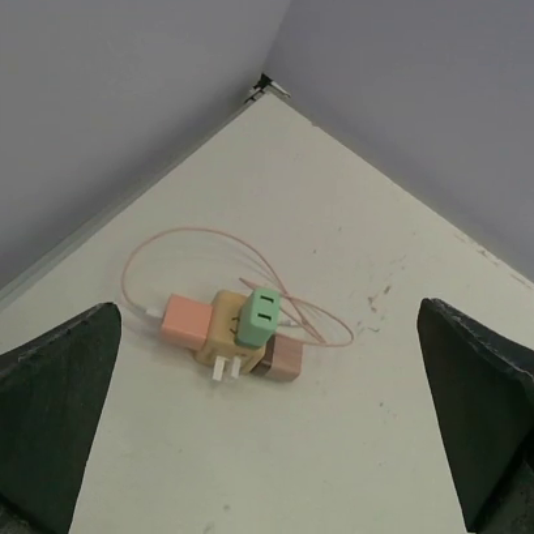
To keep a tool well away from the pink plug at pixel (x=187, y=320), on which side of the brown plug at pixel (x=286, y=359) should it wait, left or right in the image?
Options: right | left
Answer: right
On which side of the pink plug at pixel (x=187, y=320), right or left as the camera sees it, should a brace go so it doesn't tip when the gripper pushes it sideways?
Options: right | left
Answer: left
